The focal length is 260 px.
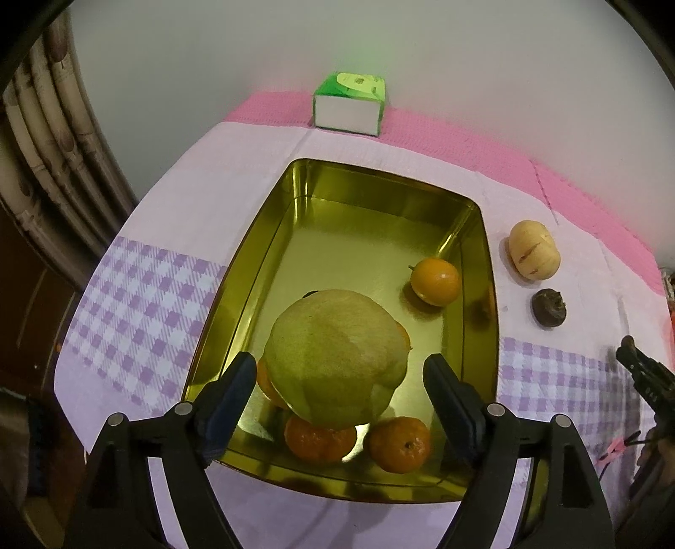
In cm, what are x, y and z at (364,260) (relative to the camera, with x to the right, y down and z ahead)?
(2.2, -2.0, 21.4)

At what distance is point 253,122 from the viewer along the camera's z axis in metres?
0.324

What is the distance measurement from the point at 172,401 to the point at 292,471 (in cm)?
9.8

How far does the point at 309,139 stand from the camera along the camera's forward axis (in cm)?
30.1

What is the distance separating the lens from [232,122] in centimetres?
32.3

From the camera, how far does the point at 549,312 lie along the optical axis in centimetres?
18.5

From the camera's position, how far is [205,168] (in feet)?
0.862

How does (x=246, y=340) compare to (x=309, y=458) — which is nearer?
(x=309, y=458)

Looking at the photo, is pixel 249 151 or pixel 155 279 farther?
pixel 249 151

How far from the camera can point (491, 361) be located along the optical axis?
13.5cm

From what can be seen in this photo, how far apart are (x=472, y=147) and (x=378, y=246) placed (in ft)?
0.958

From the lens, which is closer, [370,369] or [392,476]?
[370,369]

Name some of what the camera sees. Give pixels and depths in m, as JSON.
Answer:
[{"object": "gold tin", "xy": [481, 270], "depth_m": 0.177}, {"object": "large green pear", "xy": [338, 359], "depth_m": 0.088}]

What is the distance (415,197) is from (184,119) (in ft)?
1.962

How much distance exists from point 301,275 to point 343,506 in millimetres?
173

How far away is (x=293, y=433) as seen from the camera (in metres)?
0.125

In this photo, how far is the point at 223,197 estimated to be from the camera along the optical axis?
0.239 meters

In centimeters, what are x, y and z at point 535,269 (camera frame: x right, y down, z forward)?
(18.7, -1.5, 19.4)
